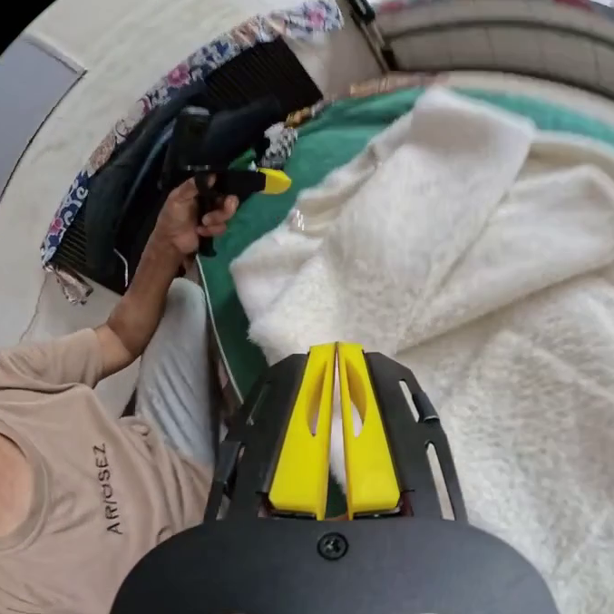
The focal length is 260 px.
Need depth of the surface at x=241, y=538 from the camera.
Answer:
about 4.0 centimetres
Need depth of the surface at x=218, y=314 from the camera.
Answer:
about 45.7 centimetres
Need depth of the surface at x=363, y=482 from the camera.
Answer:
about 5.6 centimetres
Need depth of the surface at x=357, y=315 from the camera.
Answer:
about 25.2 centimetres
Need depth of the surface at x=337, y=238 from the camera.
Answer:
about 30.4 centimetres
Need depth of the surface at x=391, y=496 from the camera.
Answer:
about 5.1 centimetres
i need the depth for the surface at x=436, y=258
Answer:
about 22.0 centimetres
